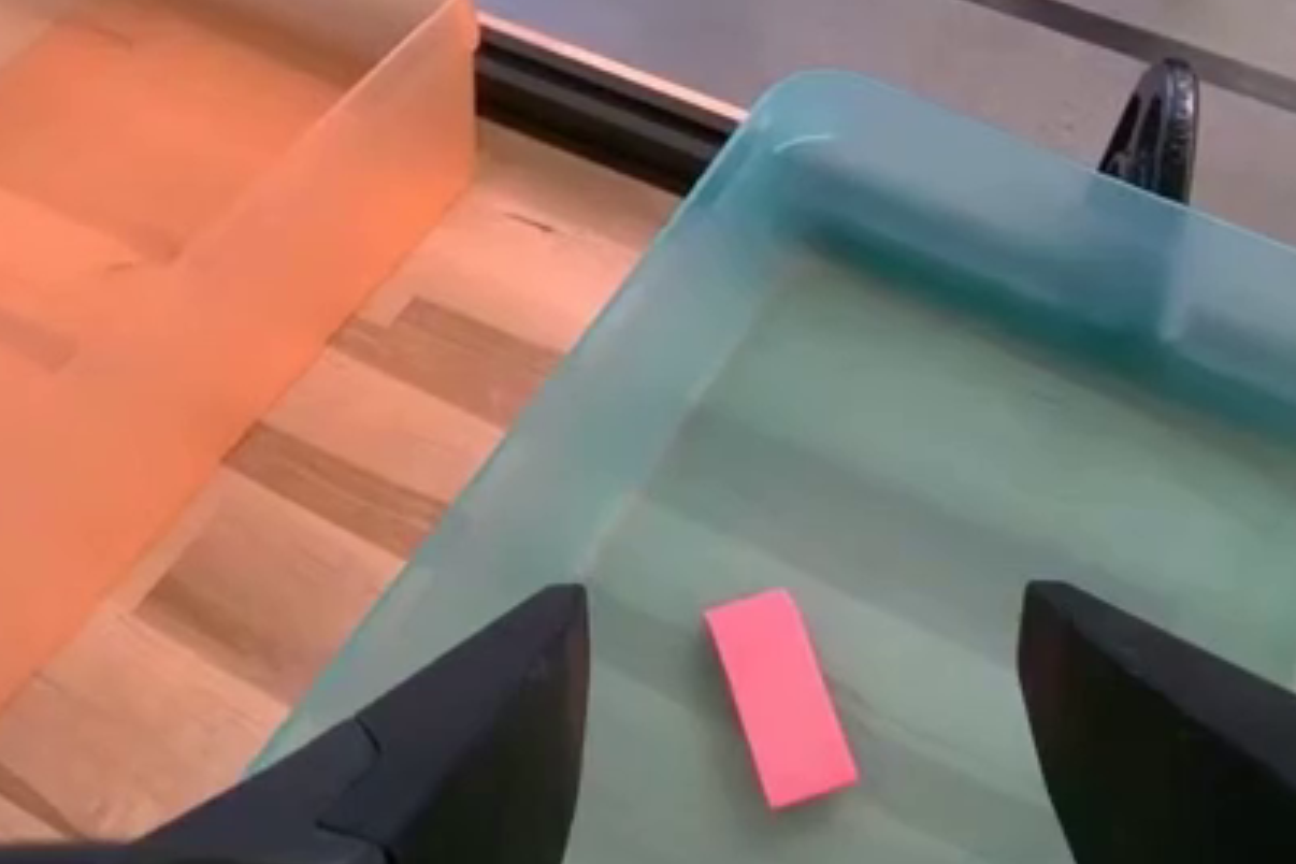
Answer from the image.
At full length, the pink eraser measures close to 47 millimetres.
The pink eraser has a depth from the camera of 250 millimetres.
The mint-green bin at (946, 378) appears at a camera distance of 294 millimetres.
